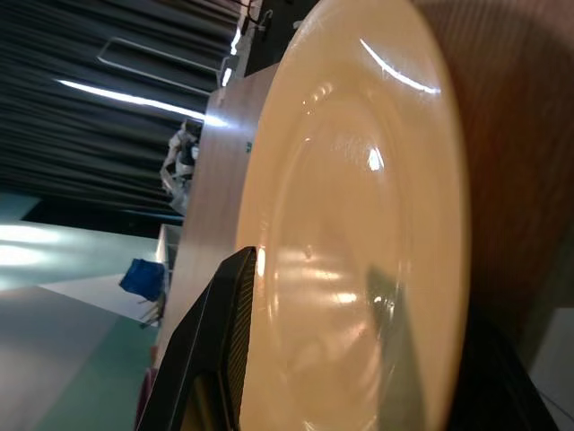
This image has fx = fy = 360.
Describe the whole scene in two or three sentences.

The camera looks closely at a shiny yellowish plate on a brown wood-toned surface, with dark gripper fingers near the bottom of the view. The view is tilted, and behind the table there are dark, ridged drapes or panels and a grey and green floor. A blue object and some blurry clutter are visible in the background.

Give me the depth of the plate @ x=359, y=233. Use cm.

13.6 cm

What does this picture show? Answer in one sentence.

A glossy, pale yellow-orange plate on a wooden surface is seen up close, with black gripper fingers at the edge of the view.

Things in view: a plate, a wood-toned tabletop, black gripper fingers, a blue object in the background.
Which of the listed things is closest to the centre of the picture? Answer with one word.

Plate

